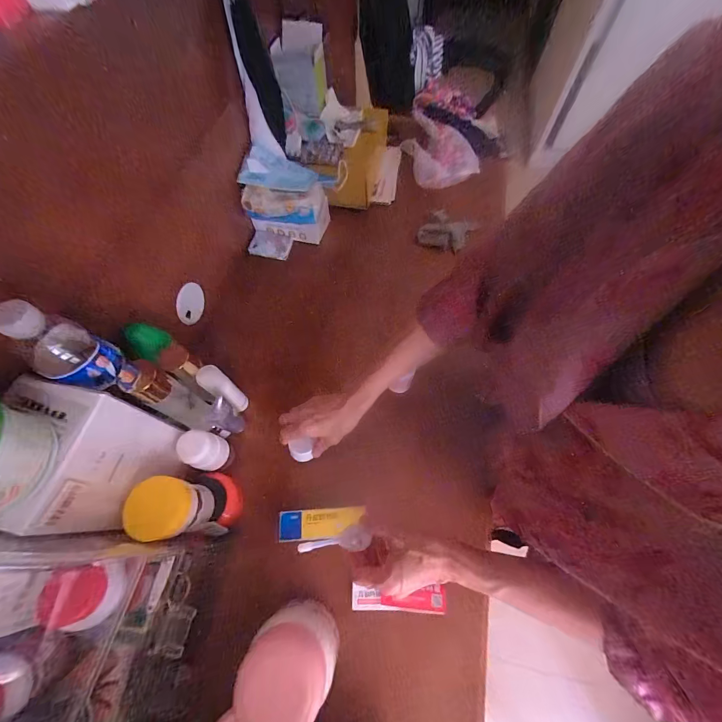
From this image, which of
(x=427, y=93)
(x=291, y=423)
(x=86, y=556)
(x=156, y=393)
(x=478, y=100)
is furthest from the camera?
(x=478, y=100)

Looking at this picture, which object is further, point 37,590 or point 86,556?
point 86,556

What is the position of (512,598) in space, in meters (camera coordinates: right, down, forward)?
(0.147, 0.230, 0.311)

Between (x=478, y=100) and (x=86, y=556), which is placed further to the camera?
(x=478, y=100)

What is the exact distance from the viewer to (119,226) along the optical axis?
54.4cm

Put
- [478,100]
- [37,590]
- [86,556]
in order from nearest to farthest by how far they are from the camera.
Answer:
[37,590] → [86,556] → [478,100]

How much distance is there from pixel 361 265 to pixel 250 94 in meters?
0.376

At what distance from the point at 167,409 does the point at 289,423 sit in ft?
0.527

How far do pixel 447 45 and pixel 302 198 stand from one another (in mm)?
1130

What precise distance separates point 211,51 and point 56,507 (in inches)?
24.20

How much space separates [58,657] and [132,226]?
1.923 feet

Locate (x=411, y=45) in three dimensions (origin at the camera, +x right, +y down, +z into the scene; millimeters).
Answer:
(175, -1084, 1102)

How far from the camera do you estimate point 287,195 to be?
2.101 ft

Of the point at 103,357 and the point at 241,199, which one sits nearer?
the point at 103,357

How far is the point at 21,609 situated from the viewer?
0.274 m

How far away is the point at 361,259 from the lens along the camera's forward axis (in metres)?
0.747

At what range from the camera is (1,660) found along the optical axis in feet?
0.834

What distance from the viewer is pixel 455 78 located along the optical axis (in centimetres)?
120.3

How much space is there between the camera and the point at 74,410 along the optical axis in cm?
31.7

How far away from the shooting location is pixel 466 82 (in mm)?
1257

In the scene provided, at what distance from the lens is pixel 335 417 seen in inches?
17.60

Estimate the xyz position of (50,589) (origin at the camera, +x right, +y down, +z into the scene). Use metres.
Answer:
(-0.281, 0.207, 0.291)

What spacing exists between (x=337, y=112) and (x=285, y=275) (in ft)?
1.358
